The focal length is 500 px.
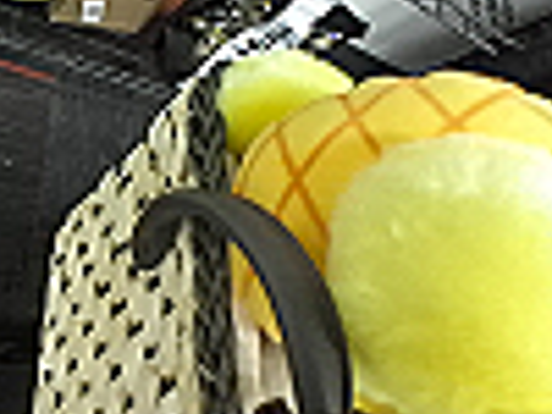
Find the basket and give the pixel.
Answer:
[124, 339]

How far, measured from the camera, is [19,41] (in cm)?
83.2

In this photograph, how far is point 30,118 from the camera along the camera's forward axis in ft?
2.669

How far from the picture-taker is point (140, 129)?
0.969 m

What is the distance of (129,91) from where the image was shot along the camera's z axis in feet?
3.192
